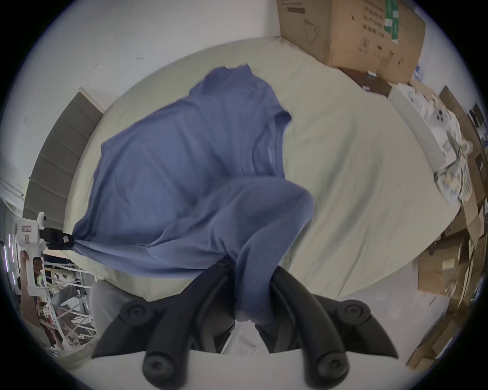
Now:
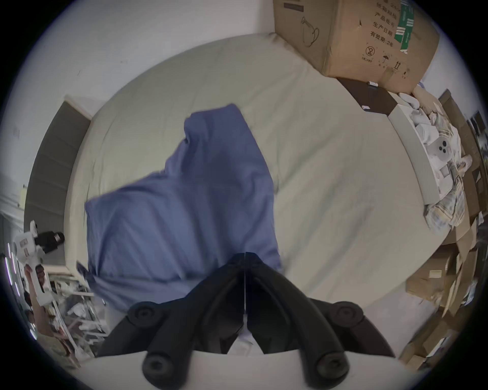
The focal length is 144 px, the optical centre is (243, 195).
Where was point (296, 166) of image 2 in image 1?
[308, 123]
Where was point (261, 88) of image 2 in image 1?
[272, 72]
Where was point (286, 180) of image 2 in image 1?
[301, 132]
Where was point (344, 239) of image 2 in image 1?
[364, 187]
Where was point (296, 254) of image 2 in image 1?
[319, 198]
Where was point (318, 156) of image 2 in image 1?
[327, 117]
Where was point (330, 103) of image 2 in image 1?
[333, 84]
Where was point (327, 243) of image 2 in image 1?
[349, 189]
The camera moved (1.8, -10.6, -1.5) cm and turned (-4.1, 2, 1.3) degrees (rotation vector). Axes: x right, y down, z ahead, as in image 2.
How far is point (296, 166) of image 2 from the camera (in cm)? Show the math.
Match in image 1: (308, 123)
Lens distortion: too large to triangulate
Depth ≈ 24.5 cm
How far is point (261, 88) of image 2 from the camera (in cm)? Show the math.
Match in image 1: (272, 72)
Lens distortion: too large to triangulate
Depth ≈ 30.7 cm
